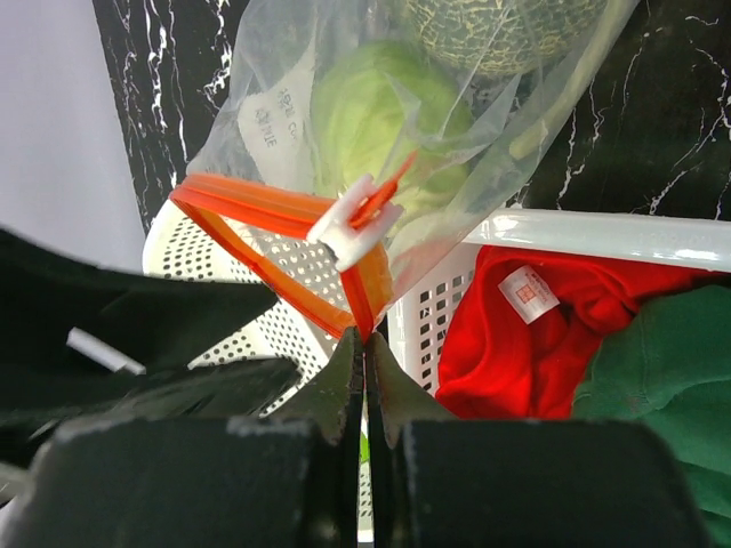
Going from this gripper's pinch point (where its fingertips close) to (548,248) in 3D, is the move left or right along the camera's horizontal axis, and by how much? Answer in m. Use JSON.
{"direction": "right", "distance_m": 0.076}

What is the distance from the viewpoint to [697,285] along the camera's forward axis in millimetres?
179

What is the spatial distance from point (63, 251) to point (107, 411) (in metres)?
0.61

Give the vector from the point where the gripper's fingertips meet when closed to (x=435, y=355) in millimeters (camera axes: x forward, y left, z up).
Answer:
(128, -42, -28)

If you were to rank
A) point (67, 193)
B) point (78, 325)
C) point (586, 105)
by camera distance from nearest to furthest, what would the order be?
point (78, 325)
point (586, 105)
point (67, 193)

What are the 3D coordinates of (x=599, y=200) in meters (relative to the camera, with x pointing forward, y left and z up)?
(0.263, -0.136, 0.047)

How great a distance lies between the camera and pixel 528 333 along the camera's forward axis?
0.22 metres

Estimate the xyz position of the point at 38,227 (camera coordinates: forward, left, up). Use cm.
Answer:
(60.1, 45.1, 7.0)

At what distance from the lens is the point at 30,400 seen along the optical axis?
0.448ft

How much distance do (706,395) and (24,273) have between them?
10.43 inches

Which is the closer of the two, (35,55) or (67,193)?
(35,55)

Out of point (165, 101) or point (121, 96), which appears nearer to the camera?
point (165, 101)

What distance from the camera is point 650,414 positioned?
0.563 ft

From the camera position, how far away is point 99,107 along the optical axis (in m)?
0.60

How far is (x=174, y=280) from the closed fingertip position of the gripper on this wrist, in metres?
0.11

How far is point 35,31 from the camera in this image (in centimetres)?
53.4

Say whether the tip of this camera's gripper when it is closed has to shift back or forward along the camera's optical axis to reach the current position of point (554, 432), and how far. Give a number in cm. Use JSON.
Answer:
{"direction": "back", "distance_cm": 11.5}

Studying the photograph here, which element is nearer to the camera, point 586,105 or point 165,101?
point 586,105

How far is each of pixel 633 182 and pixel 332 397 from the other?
237mm

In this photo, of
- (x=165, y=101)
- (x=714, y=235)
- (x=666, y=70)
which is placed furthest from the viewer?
(x=165, y=101)

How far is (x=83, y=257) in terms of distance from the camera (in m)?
0.66

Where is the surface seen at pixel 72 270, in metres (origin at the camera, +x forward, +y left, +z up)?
(0.189, 0.127, 0.004)

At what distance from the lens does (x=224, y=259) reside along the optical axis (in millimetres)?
526

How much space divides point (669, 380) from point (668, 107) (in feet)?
0.49

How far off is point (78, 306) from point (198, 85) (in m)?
0.34

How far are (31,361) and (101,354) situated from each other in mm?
37

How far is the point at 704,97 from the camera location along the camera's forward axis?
21.7 cm
